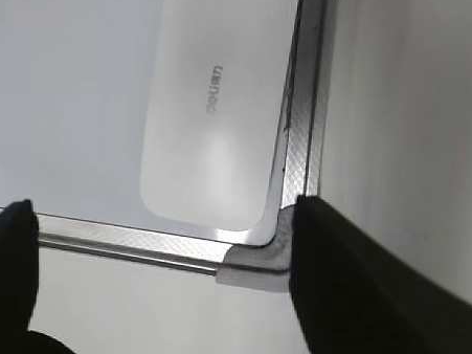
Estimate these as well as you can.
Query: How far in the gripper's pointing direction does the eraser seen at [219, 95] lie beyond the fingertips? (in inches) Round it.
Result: Still 5 in.
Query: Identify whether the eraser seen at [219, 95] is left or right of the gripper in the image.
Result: Right.
